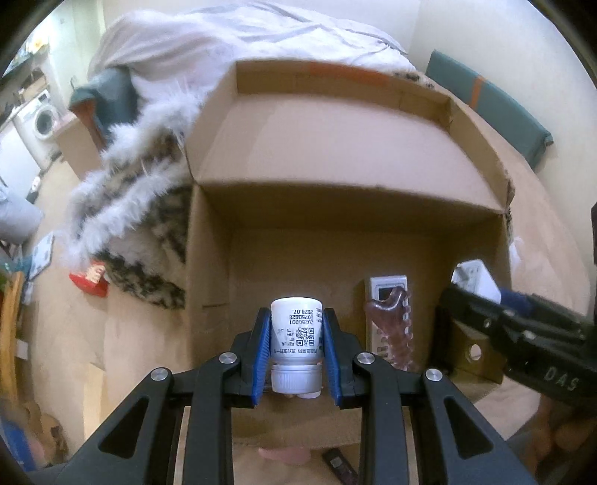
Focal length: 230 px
How far is the white bottle at pixel (297,336) from where the picture was taken?
Answer: 10.2 cm
How far is the point at (438,350) from where the picture was taken?
Answer: 22.4 cm
How far is the cardboard box at pixel (336,157) from where the picture was taken?
Answer: 16.1 cm
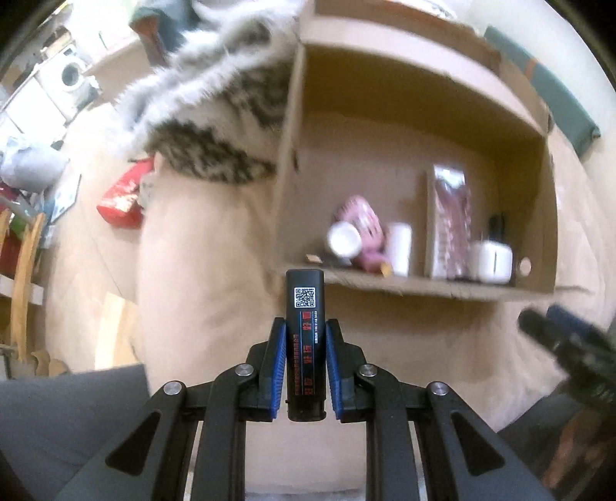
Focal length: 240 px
How far is the black bar at pixel (305,343) from where the picture was taken?
Answer: 10.5 cm
How far is the point at (394,76) from where the picture was taken?
Answer: 15.7 cm
How far is the point at (377,313) from where the picture was taken?
Answer: 22.1 cm
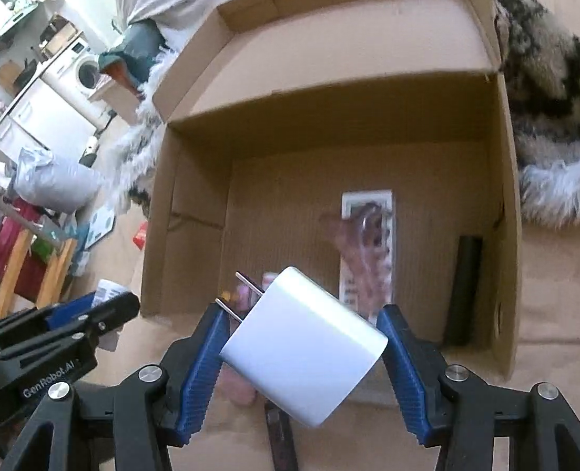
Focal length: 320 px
How far is the black stick at pixel (283,448) from where the picture was taken?
Answer: 22.5 cm
How far is the white plug charger at pixel (304,351) from where the picture was taken?
Answer: 9.8 cm
How far is the point at (514,83) from where the picture was taken?
Answer: 22.8 cm
